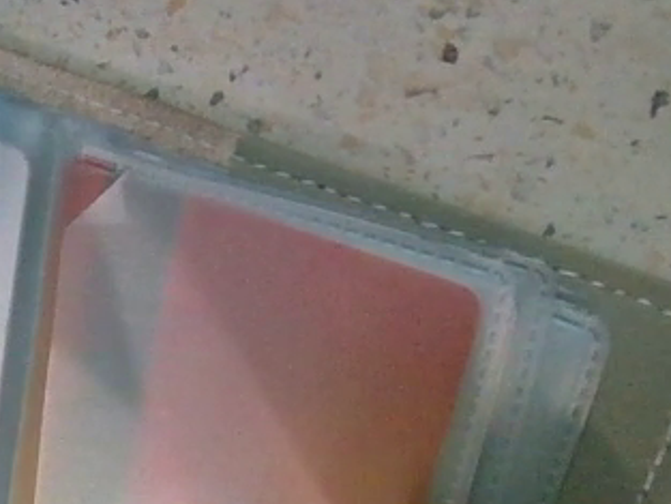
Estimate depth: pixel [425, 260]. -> 96 millimetres
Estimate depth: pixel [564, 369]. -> 92 millimetres
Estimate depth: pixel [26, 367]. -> 113 millimetres
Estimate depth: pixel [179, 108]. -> 107 millimetres
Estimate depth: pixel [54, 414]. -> 113 millimetres
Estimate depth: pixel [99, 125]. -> 109 millimetres
